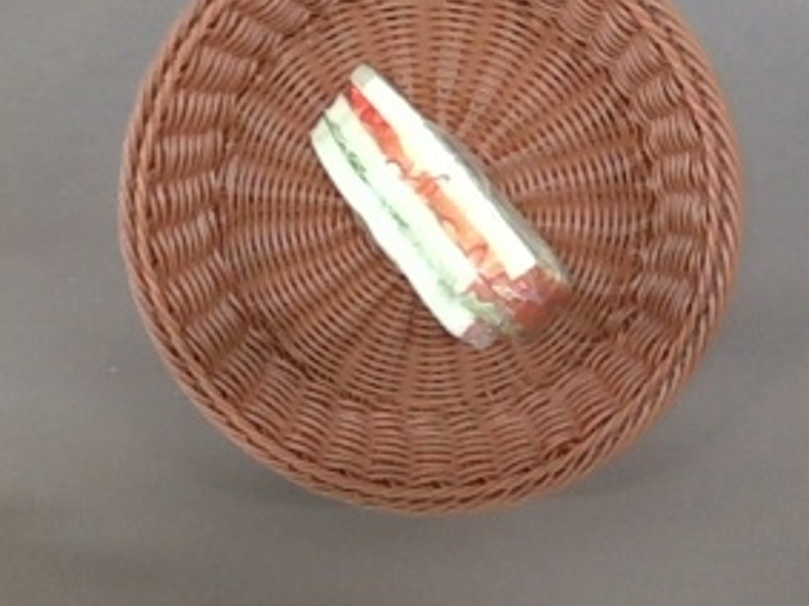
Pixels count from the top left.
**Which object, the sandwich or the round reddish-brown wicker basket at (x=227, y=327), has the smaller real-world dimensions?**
The sandwich.

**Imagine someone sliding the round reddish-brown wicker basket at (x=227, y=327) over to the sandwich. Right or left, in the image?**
Right.

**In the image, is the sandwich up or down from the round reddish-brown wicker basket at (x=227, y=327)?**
Up.

